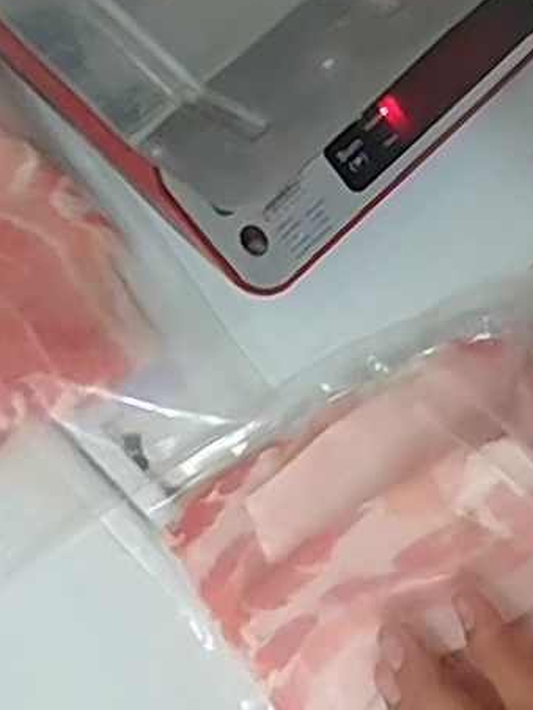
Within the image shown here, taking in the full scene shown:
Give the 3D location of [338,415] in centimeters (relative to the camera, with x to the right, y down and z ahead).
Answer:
(3.2, 2.6, 42.7)

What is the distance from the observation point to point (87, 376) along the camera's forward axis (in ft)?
1.493

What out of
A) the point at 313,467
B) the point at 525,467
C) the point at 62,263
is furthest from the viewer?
the point at 62,263

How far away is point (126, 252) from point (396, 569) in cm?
20.0

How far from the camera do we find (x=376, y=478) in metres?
0.411

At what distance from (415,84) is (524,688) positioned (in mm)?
263

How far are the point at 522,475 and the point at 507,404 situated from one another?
29mm

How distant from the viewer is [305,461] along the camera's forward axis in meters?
0.425

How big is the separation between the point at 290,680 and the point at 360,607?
4.1cm

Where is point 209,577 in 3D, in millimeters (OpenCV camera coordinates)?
(-23, 93, 424)

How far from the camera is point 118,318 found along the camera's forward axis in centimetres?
47.1

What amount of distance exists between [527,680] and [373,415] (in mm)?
122

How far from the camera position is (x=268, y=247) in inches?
17.14

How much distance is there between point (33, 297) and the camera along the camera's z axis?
45.5 centimetres

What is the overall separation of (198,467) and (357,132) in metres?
0.170

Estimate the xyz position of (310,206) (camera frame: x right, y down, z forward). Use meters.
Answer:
(0.020, -0.068, 0.439)

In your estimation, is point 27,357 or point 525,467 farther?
point 27,357

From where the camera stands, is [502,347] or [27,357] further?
[27,357]

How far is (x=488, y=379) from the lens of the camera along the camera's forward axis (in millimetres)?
401

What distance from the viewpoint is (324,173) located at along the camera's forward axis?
43.8 cm

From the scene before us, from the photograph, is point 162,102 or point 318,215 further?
point 318,215

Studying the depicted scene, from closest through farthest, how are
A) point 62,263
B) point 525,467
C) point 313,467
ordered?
point 525,467
point 313,467
point 62,263

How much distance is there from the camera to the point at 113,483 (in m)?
0.460
